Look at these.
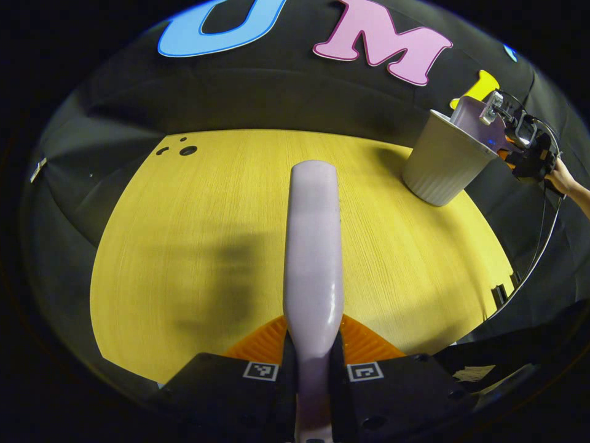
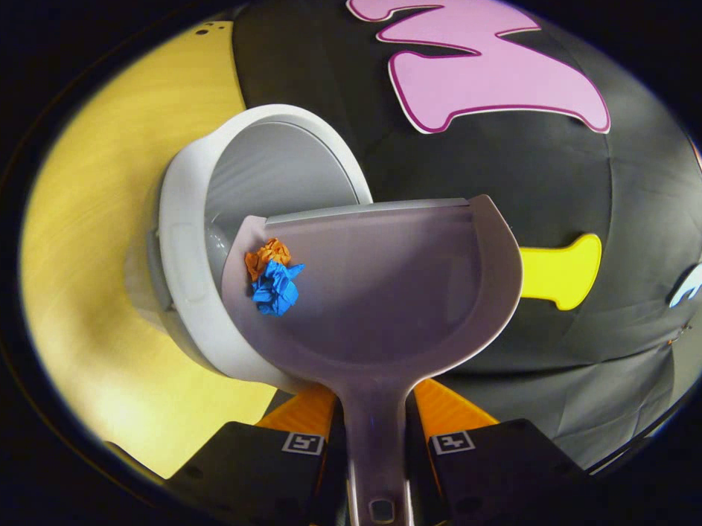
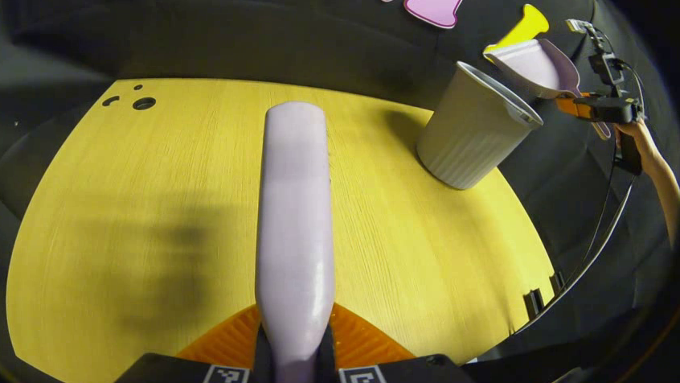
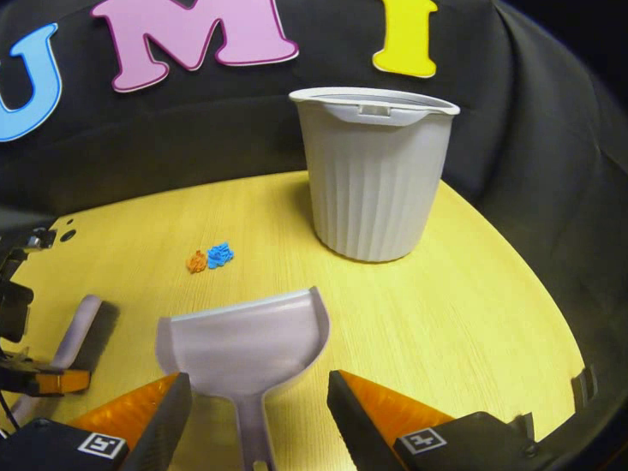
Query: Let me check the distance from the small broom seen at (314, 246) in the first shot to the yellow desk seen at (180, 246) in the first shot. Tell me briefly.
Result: It comes to 0.29 m.
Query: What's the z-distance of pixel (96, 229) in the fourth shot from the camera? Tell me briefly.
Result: Roughly 0.50 m from the viewpoint.
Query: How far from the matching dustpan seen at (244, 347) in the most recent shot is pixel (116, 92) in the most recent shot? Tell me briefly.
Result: About 0.58 m, straight-line.
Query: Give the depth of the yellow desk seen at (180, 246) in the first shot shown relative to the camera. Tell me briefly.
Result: I'd estimate 0.31 m.
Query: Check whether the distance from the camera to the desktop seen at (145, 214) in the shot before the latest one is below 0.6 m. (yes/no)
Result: Yes
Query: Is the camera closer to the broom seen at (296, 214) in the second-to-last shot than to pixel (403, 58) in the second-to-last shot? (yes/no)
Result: Yes
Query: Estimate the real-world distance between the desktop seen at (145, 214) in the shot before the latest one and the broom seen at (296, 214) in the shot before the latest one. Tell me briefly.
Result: It's about 0.30 m.
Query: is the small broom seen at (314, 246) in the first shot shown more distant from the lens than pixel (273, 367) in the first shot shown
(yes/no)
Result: Yes
